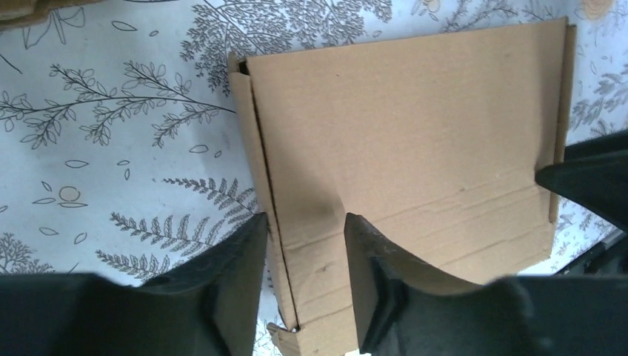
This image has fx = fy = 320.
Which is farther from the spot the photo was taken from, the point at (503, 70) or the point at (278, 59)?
the point at (503, 70)
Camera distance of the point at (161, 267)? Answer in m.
~0.163 meters
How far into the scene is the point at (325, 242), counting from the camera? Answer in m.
~0.162 meters
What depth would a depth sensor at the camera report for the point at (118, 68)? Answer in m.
~0.136 meters
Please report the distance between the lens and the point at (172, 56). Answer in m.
~0.142 meters
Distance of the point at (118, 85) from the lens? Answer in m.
~0.137 meters
